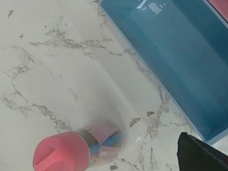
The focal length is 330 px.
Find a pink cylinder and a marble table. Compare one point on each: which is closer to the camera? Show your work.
Pink cylinder: pixel (65, 157), depth ~ 27.2 cm
Marble table: pixel (23, 24), depth ~ 44.4 cm
Compare the depths: 27.2 < 44.4
Closer: pink cylinder
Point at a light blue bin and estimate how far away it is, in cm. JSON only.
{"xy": [152, 66], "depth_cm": 30.6}
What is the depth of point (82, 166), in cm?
29.2
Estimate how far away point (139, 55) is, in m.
0.298
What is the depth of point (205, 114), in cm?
33.9
